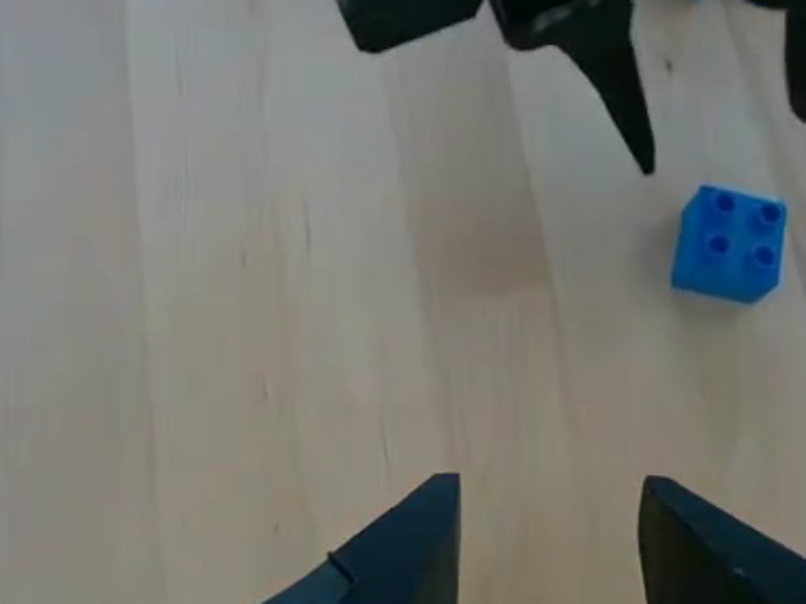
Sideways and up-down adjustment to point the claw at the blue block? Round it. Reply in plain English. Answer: I'd say 8 cm right and 2 cm up.
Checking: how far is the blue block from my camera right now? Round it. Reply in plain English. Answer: 24 cm.
